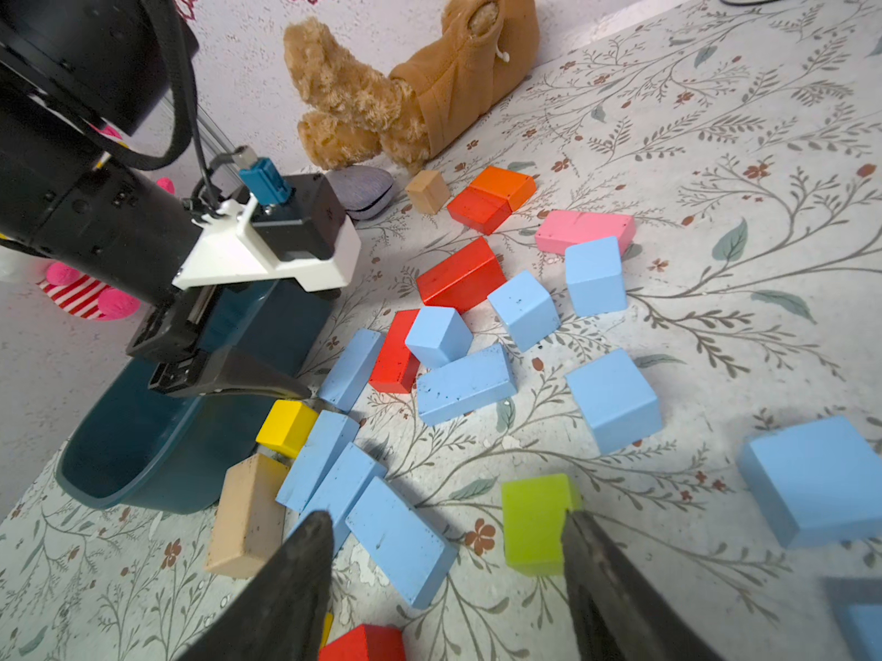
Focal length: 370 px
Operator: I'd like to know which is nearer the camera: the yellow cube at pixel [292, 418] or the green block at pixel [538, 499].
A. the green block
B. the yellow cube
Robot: A
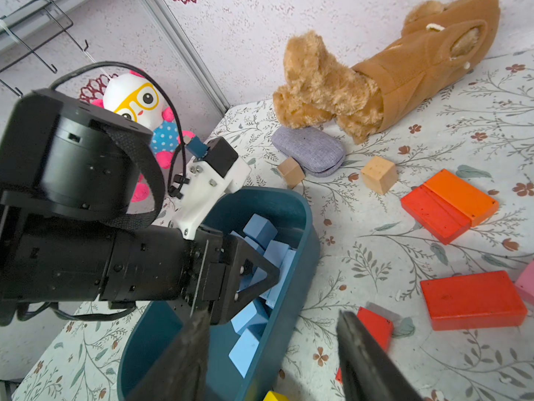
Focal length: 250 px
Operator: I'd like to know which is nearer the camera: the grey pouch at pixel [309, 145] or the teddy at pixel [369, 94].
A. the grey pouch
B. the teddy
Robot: B
